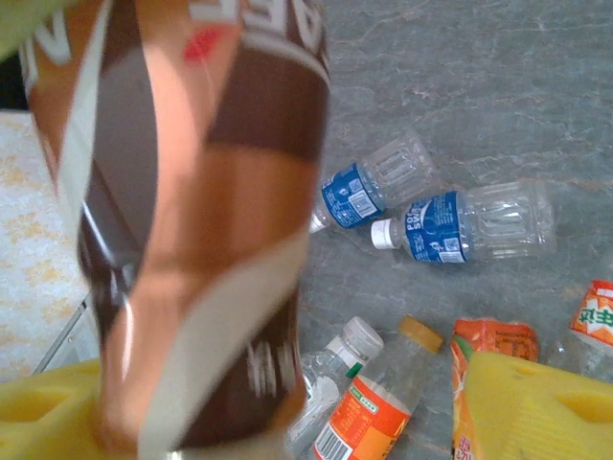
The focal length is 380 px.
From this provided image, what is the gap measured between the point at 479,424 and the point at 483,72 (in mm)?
439

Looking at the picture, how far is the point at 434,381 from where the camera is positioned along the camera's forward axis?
350 mm

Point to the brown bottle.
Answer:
(201, 240)

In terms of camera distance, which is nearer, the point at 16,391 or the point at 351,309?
the point at 16,391

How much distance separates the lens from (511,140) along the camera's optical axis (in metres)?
0.386

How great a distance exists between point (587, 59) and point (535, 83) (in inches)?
1.86

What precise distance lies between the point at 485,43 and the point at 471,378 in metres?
0.463

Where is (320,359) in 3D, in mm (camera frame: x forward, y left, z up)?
(390, -10, -139)

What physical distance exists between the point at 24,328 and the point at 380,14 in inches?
31.71

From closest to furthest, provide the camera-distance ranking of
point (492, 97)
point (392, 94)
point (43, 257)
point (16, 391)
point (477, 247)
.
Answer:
point (16, 391) < point (477, 247) < point (492, 97) < point (392, 94) < point (43, 257)

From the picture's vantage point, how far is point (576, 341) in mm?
264

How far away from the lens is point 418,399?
0.330 metres

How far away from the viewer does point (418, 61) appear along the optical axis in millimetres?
484

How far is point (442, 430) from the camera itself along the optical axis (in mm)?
333

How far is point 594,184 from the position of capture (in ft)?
1.095

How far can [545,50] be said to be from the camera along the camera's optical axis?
39.8 centimetres

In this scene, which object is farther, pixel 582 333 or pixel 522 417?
pixel 582 333

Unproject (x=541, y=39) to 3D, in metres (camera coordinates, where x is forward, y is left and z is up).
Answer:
(0.405, -0.253, 0.204)
